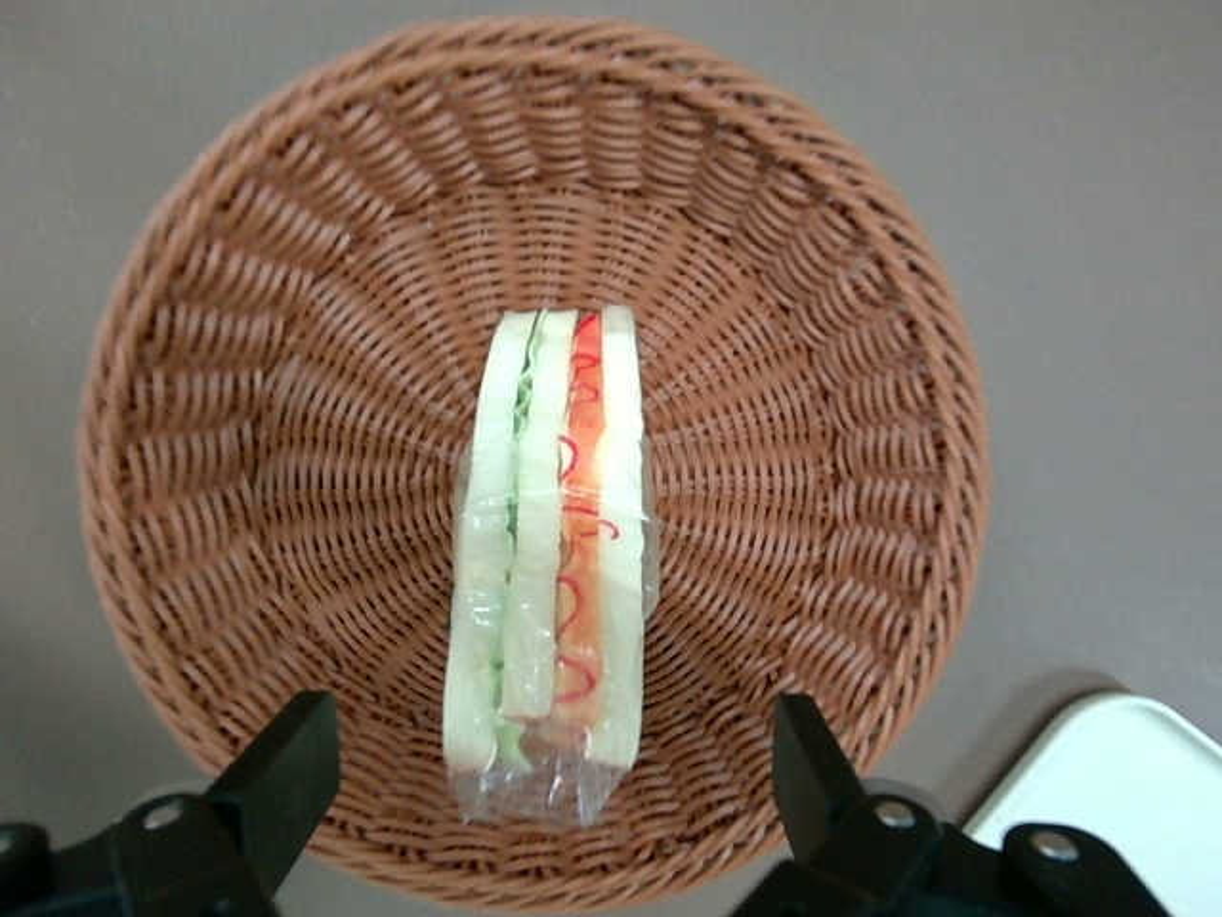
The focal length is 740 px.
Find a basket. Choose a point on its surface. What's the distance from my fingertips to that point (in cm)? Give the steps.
Where the fingertips would meet: pixel (561, 705), depth ≈ 16.3 cm
Basket: pixel (210, 344), depth ≈ 25.1 cm
Forward = object depth − fingertip depth = 25.1 − 16.3 = 8.8 cm
Right of the fingertips ≈ -12.6 cm
Down from the fingertips ≈ -9.4 cm
Total distance = √(forward² + right² + down²) = √(8.8² + (-12.6)² + (-9.4)²) = 18.0 cm
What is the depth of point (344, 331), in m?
0.27
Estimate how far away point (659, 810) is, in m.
0.27
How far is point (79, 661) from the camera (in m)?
0.30
